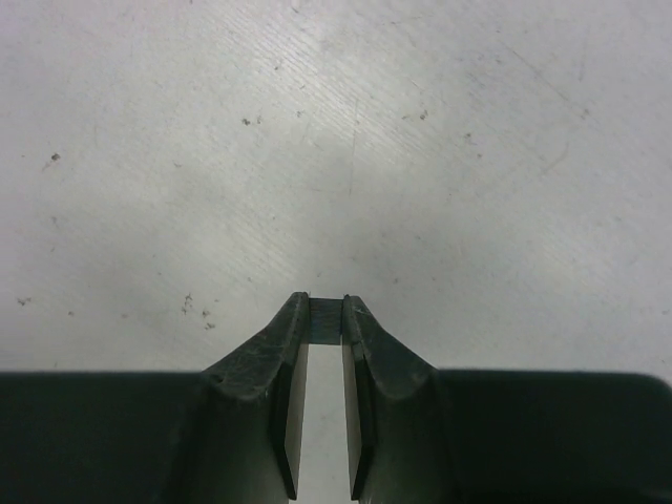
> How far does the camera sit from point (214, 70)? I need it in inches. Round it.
8 in.
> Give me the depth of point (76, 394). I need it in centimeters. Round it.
3 cm.
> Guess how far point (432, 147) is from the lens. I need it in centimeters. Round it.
20 cm.
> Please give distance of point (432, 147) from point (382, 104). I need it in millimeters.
32 mm.
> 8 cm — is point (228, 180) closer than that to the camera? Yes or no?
No.
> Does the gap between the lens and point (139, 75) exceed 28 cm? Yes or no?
No.
